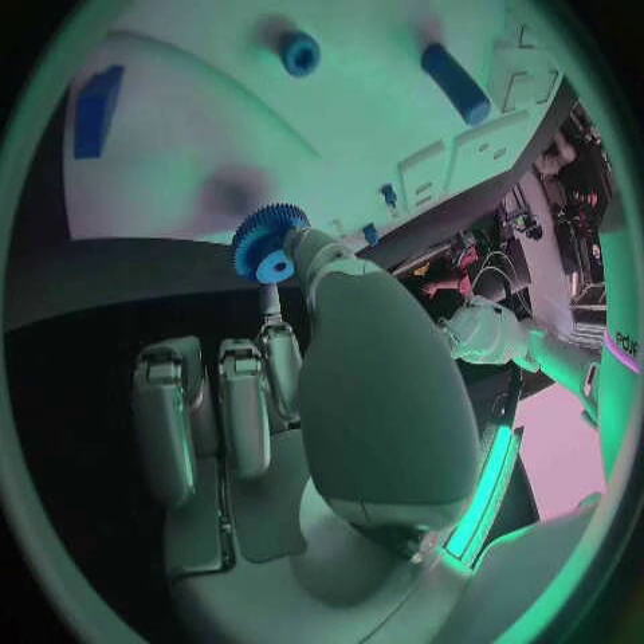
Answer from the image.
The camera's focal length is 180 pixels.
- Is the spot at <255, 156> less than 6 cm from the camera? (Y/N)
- N
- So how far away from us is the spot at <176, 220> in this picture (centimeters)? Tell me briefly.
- It's about 10.6 cm away.
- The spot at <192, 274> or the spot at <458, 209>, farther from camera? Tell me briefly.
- The spot at <458, 209> is the farther one.
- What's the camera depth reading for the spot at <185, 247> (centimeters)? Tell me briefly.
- 14.0 cm or so.
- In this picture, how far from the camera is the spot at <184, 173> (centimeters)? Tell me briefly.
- Depth: 7.8 cm.
